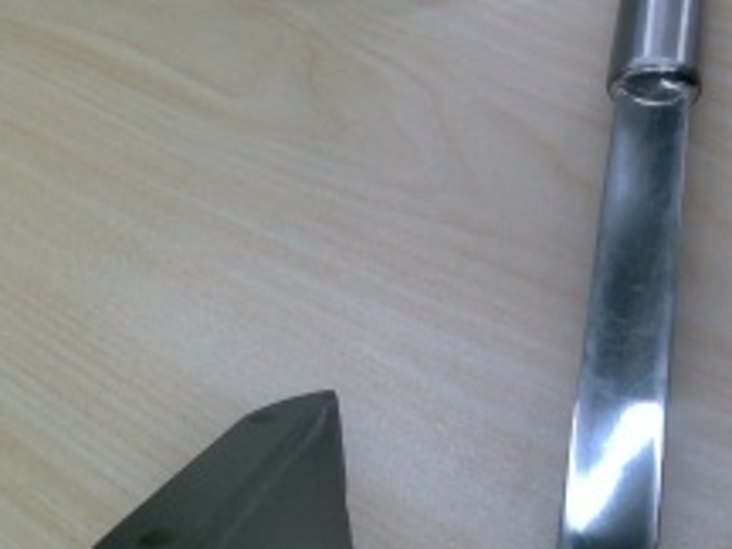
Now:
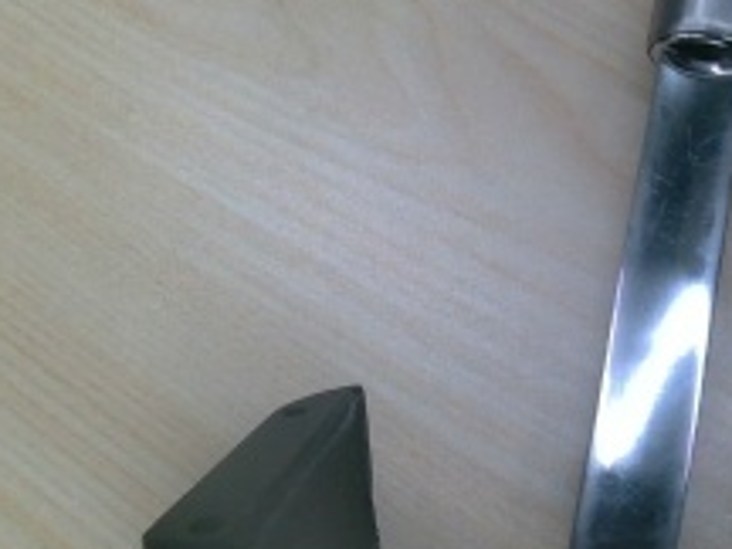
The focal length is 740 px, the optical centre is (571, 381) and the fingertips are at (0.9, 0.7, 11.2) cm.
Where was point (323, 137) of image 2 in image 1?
[349, 181]
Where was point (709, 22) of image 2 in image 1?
[656, 59]
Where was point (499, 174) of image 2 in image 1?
[493, 196]
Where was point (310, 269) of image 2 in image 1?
[336, 278]
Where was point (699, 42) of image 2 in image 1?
[649, 72]
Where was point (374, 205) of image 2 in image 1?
[390, 226]
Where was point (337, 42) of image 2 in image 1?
[359, 115]
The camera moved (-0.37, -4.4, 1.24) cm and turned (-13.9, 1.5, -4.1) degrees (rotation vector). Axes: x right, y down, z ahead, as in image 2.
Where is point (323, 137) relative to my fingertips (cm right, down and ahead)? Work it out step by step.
Match in image 1: (349, 181)
Lens distortion: small
With the camera's turn undone = (349, 181) rotated by (13.9, -1.5, 4.1) degrees = (326, -51)
Parallax in y = -51 - 137 = -188 px
Pixels from centre = -51 - 381 = -432 px
Depth = (focal length * move down - pixels from centre * move ahead) / parallax = (740 * (-4.4) - (-432) * 1.24) / (-188) = (-3256 - (-535.68)) / (-188) = -2720.32 / (-188) = 14.5 cm
Right of the camera = (x - centre x) * depth / focal length = (323 - 571) * 14.5 / 740 = -4.9 cm
Down from the camera = (y - centre y) * depth / focal length = (137 - 381) * 14.5 / 740 = -4.8 cm
Offset = (right, down, depth) - fingertips = (-4.9, -4.8, 14.5) - (0.9, 0.7, 11.2) = (-5.8, -5.5, 3.3) cm
Between the fingers? no
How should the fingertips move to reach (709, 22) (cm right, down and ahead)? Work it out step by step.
Match in image 1: (656, 59)
Lens distortion: small
With the camera's turn undone = (656, 59) rotated by (13.9, -1.5, 4.1) degrees = (681, -175)
Parallax in y = -175 - 22 = -197 px
Pixels from centre = -175 - 381 = -556 px
Depth = (focal length * move down - pixels from centre * move ahead) / parallax = (740 * (-4.4) - (-556) * 1.24) / (-197) = (-3256 - (-689.44)) / (-197) = -2566.56 / (-197) = 13.0 cm
Right of the camera = (x - centre x) * depth / focal length = (709 - 571) * 13.0 / 740 = 2.4 cm
Down from the camera = (y - centre y) * depth / focal length = (22 - 381) * 13.0 / 740 = -6.3 cm
Offset = (right, down, depth) - fingertips = (2.4, -6.3, 13.0) - (0.9, 0.7, 11.2) = (1.5, -7.0, 1.8) cm
Between the fingers? no
